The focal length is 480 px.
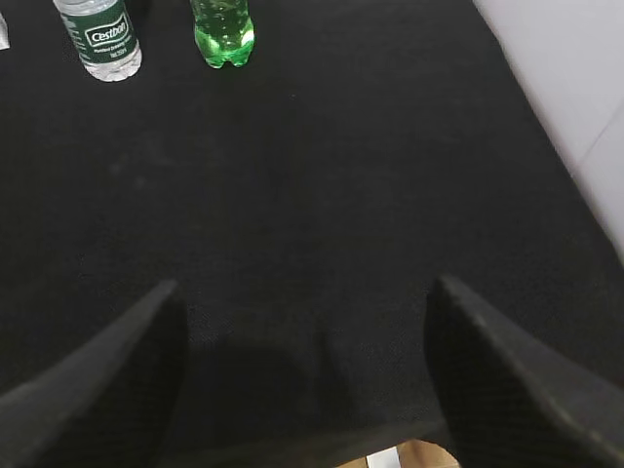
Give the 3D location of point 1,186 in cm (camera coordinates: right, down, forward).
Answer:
(-25.6, -2.4, 39.5)

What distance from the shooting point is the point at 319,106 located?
456mm

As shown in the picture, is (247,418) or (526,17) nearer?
(247,418)

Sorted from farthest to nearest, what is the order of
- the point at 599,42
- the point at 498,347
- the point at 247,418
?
the point at 599,42
the point at 247,418
the point at 498,347

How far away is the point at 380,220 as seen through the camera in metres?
0.388

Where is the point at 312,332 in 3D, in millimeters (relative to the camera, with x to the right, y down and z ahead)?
(-1, 82, 336)

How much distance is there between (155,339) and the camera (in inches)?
3.69

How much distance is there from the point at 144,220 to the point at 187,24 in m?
0.253

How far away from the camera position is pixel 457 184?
1.341ft

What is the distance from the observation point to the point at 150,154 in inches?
16.52

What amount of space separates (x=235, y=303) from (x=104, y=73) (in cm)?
27.1

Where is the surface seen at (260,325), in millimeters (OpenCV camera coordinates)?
(-38, 77, 338)

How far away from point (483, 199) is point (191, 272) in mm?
243

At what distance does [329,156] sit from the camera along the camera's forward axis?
0.423 m

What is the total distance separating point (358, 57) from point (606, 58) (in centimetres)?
22.2

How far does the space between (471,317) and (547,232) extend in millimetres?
330

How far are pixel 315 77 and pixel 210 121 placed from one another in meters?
0.115

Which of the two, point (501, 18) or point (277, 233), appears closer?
point (277, 233)

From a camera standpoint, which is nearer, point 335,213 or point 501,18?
point 335,213

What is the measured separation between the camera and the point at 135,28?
51.7 centimetres

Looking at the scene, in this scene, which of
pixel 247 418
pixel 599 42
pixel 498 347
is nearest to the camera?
pixel 498 347

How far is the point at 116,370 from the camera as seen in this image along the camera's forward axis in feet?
0.260

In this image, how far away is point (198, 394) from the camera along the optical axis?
31.3cm
